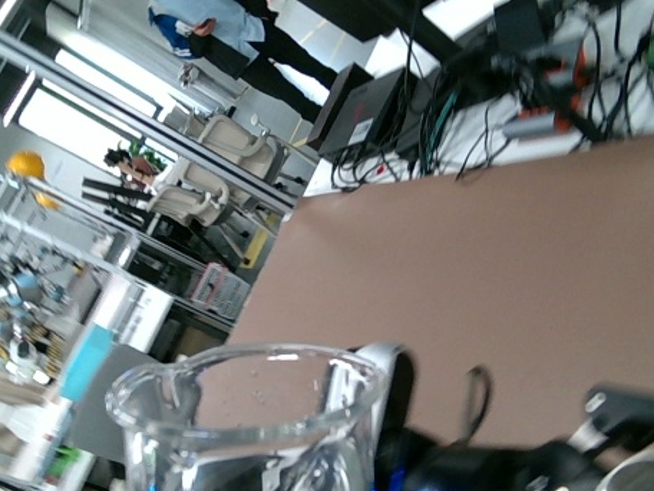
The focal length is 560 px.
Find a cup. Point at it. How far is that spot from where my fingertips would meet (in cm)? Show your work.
Where the fingertips would meet: at (275, 465), depth ≈ 16.4 cm
Cup: at (248, 440), depth ≈ 9.1 cm
Forward = object depth - fingertip depth = 9.1 - 16.4 = -7.3 cm
Right of the fingertips ≈ 0.0 cm
Down from the fingertips ≈ -3.1 cm
Straight-line distance = √(forward² + right² + down²) = √((-7.3)² + 0.0² + (-3.1)²) = 7.9 cm
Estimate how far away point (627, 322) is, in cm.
49.7
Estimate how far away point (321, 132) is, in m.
1.348
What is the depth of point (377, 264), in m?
0.926
